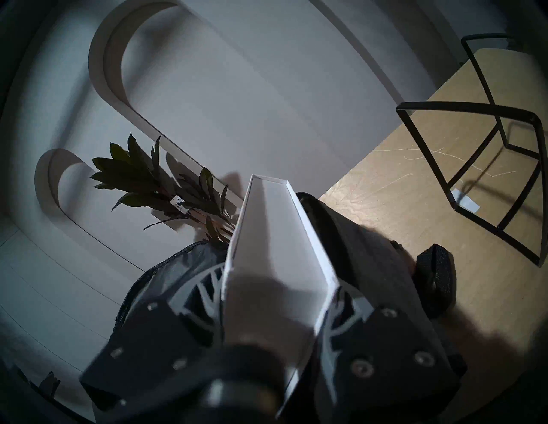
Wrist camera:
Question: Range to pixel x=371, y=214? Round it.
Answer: 31 cm

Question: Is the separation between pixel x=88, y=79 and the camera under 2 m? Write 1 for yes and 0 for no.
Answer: 1

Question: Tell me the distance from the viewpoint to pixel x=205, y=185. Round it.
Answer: 141 cm

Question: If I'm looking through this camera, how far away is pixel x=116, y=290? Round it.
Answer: 188 cm

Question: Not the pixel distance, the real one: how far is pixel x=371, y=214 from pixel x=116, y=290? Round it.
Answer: 245 cm

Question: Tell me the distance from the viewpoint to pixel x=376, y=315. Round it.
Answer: 7 cm

